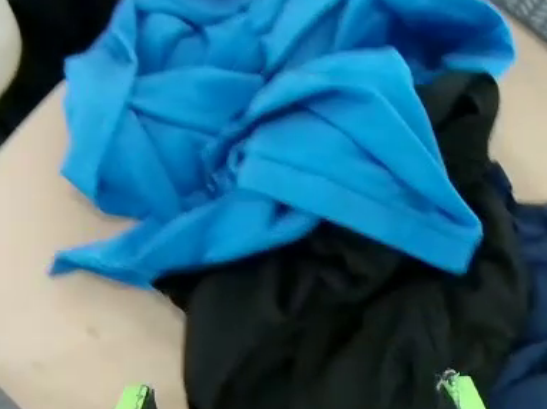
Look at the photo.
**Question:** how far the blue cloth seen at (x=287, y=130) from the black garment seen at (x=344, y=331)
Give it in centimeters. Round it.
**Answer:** 13 centimeters

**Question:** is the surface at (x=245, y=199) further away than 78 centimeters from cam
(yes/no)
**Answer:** No

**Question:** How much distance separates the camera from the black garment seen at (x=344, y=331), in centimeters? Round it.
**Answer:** 32 centimeters

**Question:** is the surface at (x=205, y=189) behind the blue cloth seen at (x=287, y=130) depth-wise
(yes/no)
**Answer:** Yes

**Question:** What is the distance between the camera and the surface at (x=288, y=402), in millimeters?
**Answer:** 318 millimeters

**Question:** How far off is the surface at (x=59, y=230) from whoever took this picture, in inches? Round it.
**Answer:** 17 inches

